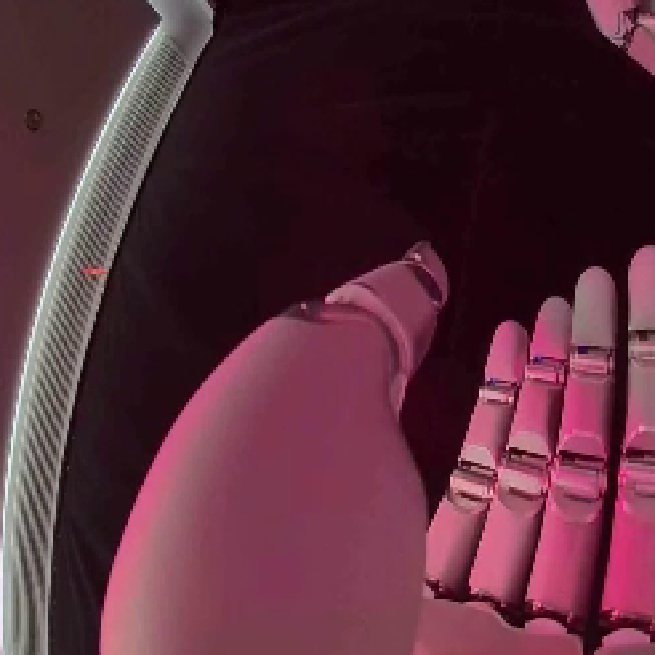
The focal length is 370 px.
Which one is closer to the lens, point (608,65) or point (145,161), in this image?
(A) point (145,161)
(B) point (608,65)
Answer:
(B) point (608,65)
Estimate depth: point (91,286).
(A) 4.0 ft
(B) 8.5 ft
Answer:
(A) 4.0 ft
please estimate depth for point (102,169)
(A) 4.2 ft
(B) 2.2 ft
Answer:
(A) 4.2 ft
